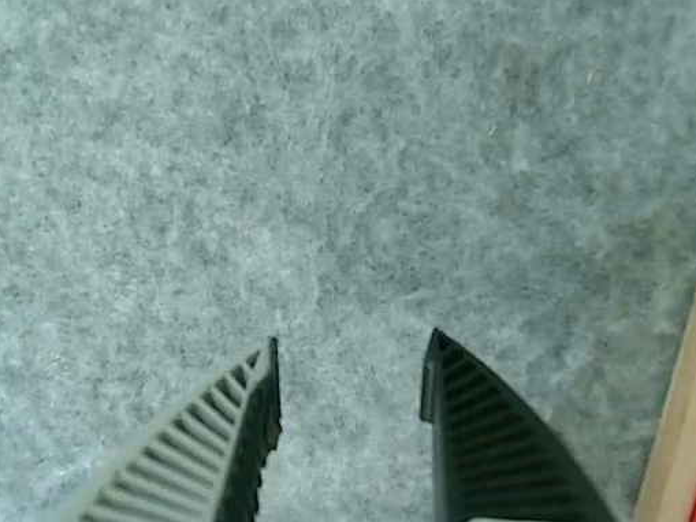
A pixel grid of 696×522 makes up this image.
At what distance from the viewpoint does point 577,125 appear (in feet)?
0.46

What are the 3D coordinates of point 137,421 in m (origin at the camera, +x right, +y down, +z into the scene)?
(-0.053, 0.040, 0.154)

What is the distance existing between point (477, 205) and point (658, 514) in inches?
3.52

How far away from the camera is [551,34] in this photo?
0.14 metres

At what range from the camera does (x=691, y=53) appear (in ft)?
0.45

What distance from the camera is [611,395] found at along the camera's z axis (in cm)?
15.4

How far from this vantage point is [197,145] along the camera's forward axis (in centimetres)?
14.1

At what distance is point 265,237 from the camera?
14.5cm

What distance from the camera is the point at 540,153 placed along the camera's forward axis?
142 mm

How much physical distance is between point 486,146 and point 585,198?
26 mm

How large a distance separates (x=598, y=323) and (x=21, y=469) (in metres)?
0.15

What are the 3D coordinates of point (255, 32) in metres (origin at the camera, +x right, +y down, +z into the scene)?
(-0.020, -0.050, 0.137)

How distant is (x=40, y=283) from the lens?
0.15 meters

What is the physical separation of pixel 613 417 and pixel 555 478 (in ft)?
0.26

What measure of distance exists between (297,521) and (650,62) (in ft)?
0.46

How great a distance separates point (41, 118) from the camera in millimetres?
139

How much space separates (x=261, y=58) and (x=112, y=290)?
64 millimetres

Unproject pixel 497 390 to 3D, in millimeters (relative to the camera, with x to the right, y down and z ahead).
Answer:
(26, 23, 108)
